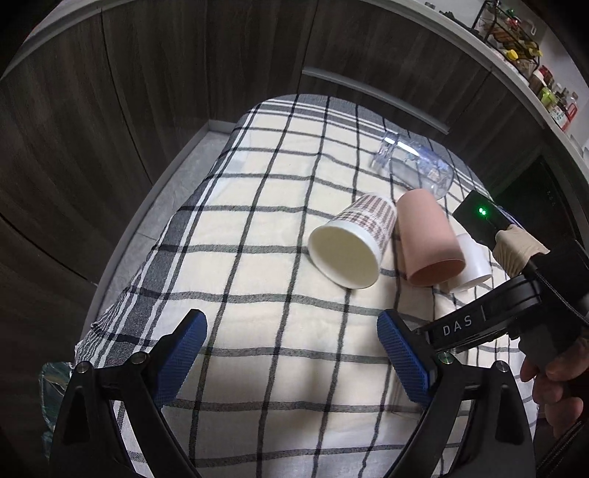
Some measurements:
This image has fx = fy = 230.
Point (x=104, y=315) lies at roughly 6.4 in from the camera.
The 3D distance between point (x=399, y=148) and point (x=428, y=89) comes to 22.2 in.
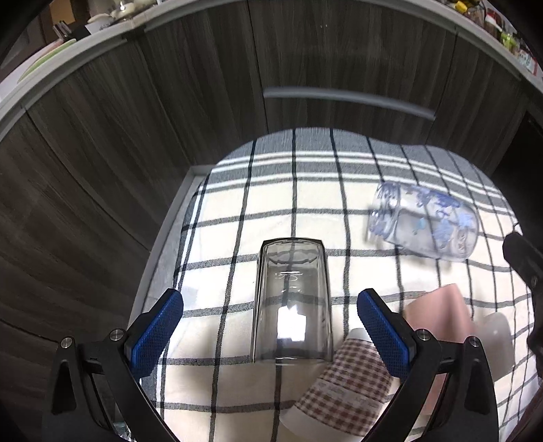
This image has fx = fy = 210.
Point (x=206, y=348) lies at roughly 6.6 in from the camera.
The 3D distance between point (x=289, y=250) and point (x=206, y=348) comes to 4.9 in.
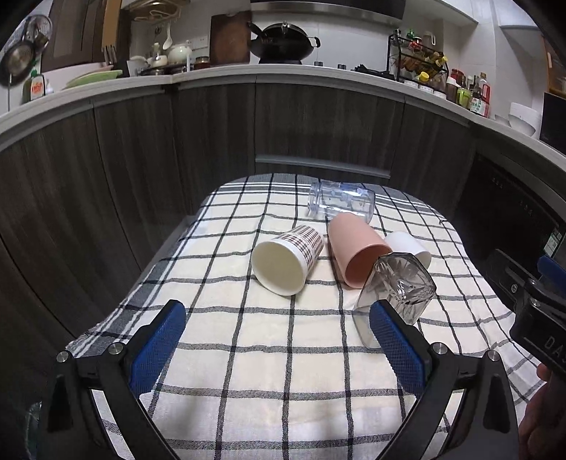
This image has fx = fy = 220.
Point (x=338, y=256) lies at roughly 11.4 in from the camera.
The 3D distance between point (x=185, y=258) and point (x=437, y=194) comes to 42.2 in.
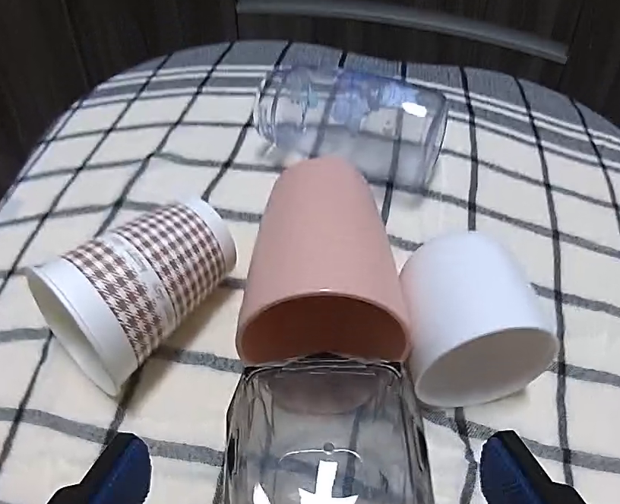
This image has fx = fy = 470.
Point (x=305, y=6) lies at roughly 29.3 in from the camera.
The 3D distance between point (x=525, y=410) and point (x=305, y=6) comes to 29.5 in.
